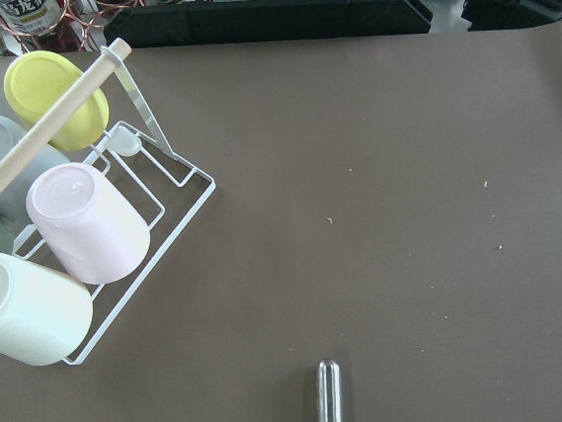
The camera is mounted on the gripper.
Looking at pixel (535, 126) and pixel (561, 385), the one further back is pixel (535, 126).
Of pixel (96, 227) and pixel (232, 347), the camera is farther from pixel (232, 347).
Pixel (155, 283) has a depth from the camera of 467 mm.
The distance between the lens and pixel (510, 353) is 442 mm.
